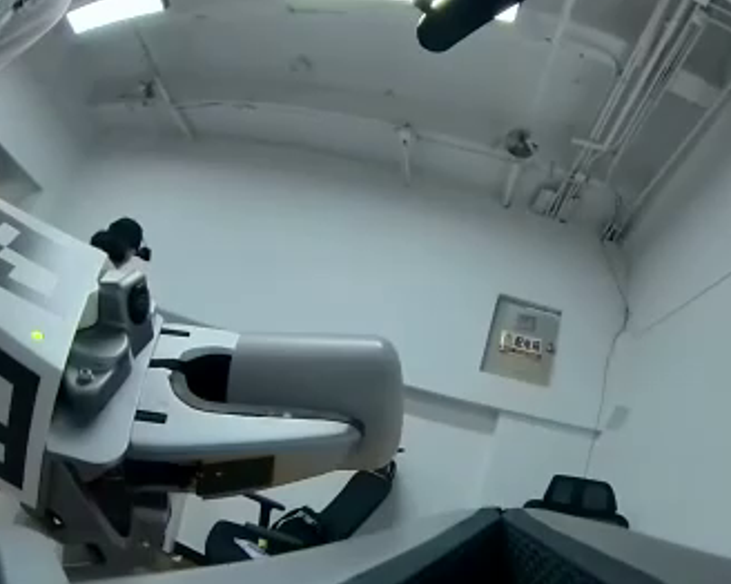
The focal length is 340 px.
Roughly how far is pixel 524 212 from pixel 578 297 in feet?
2.54

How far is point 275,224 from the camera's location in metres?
2.63

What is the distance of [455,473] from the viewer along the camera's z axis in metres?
1.72

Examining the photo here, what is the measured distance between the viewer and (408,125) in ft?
7.03

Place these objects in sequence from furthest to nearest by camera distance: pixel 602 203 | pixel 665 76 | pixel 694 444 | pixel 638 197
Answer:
pixel 602 203, pixel 638 197, pixel 665 76, pixel 694 444

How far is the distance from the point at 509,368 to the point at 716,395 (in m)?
1.18

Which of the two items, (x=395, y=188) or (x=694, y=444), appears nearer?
(x=694, y=444)

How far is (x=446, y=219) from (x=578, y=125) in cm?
109.3

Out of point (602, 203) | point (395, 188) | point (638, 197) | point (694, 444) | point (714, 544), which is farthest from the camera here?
point (395, 188)

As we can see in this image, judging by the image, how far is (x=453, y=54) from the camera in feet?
6.18

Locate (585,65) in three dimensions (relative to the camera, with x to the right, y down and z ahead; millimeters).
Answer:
(1113, -1382, 1529)

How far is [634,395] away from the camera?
56.65 inches

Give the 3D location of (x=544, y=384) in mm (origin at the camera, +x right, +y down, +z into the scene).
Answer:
(1060, 552, 1781)

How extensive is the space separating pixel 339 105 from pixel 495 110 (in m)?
1.10

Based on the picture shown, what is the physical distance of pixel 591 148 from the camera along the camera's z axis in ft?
5.56

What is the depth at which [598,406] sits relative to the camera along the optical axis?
5.381 ft

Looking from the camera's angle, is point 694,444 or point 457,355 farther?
point 457,355

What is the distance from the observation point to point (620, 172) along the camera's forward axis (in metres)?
1.78

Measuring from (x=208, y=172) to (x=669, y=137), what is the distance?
11.233 ft

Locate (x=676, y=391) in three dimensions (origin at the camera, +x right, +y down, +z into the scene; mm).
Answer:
(1418, 433, 1071)

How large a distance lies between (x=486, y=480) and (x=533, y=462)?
304 millimetres

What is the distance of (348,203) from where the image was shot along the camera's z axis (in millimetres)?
2569

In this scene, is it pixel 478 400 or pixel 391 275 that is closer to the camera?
pixel 478 400
